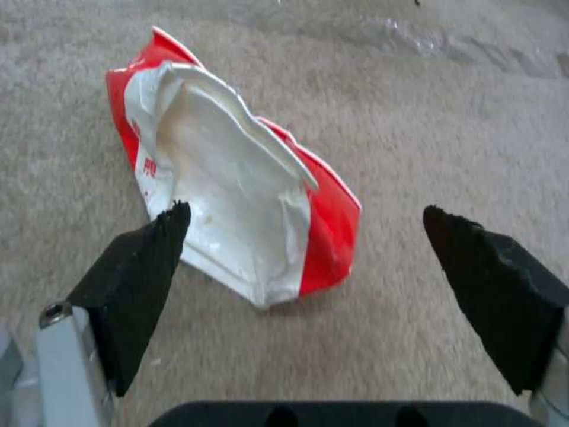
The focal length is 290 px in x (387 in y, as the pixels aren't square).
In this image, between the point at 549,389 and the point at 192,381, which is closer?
the point at 549,389

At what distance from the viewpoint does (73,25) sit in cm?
20.4

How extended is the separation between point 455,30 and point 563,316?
451mm

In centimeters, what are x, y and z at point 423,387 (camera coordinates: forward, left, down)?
(18.5, -8.9, 8.4)

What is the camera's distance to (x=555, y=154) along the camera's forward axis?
0.372 metres

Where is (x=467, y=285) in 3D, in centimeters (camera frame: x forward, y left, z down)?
(9.9, -6.3, 1.8)

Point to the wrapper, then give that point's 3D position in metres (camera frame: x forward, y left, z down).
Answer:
[237,196], at (0.156, 0.025, -0.008)

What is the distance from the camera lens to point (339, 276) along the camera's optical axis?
156mm

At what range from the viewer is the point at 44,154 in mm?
164

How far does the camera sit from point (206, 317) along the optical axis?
15.9 cm

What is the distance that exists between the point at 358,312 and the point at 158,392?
0.122 meters

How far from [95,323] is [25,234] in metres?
0.120

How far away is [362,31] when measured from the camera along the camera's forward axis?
1.073 ft

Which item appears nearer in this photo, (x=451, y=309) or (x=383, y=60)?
(x=451, y=309)

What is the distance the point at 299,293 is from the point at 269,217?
0.036 m

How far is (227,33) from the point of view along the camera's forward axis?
0.252 m

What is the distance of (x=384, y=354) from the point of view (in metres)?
0.185
